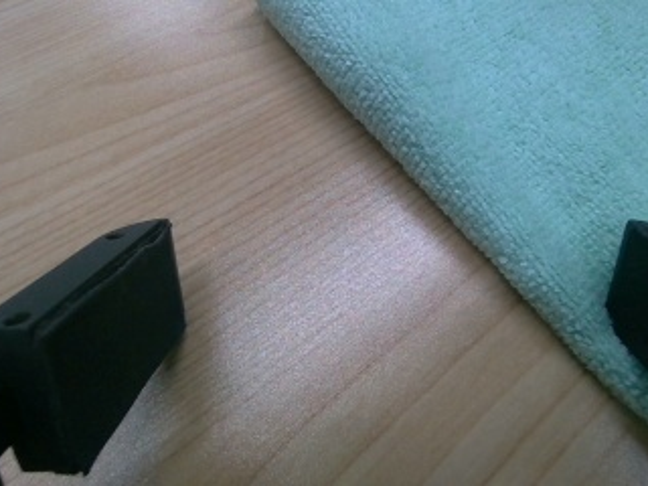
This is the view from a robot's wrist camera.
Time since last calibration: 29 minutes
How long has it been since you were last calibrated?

29 minutes

Camera-to-point (440, 248) range?

That's 101 millimeters.

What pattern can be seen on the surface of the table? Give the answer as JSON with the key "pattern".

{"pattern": "wood grain"}

Between point (403, 239) and the towel near (586, 130), how far is it?

Just about 50 millimeters.

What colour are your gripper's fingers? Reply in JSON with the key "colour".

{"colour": "black"}

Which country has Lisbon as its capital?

Portugal

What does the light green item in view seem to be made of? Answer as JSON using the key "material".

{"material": "soft, fluffy fabric"}

